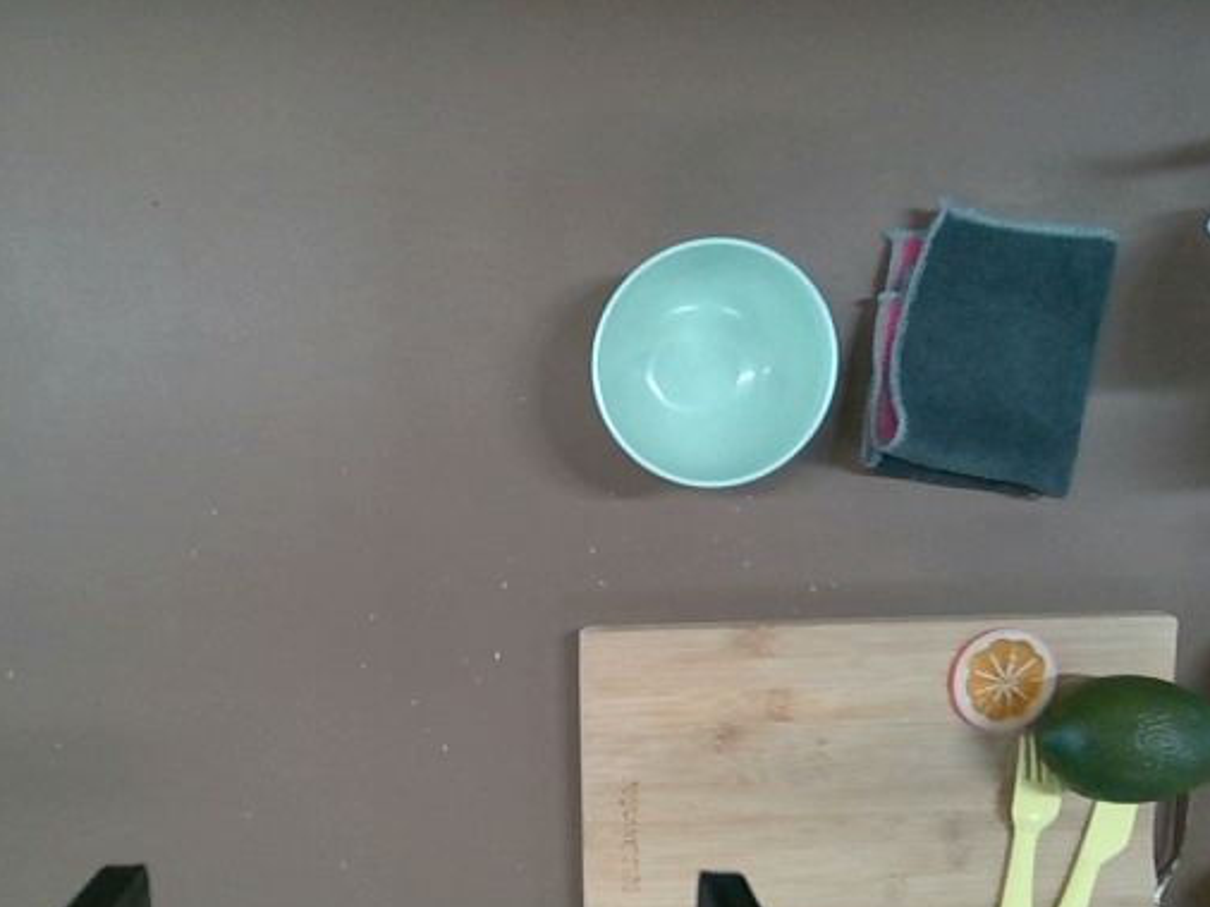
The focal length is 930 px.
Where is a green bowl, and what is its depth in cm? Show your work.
Location: (716, 362)
Edge pixels: (625, 451), (803, 274)
Span in the image = √((803 − 625)² + (451 − 274)²) = 251 px
Real span ≈ 12.0 cm
Depth = focal length × real span / span in the image = 930 × 12.0 / 251 = 44.5 cm
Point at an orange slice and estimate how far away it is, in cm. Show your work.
Location: (1003, 676)
Edge pixels: (948, 682), (1055, 682)
Span in the image = 1055 − 948 = 107 px
Real span ≈ 5.9 cm
Depth = focal length × real span / span in the image = 930 × 5.9 / 107 = 51.3 cm
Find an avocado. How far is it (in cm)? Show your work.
Location: (1134, 735)
Edge pixels: (1131, 676), (1131, 802)
Span in the image = 802 − 676 = 126 px
Real span ≈ 6.4 cm
Depth = focal length × real span / span in the image = 930 × 6.4 / 126 = 47.2 cm
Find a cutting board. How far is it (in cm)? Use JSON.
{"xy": [799, 817], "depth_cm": 52.6}
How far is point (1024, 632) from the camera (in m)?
0.504
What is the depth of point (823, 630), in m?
0.510
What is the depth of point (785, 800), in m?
0.524
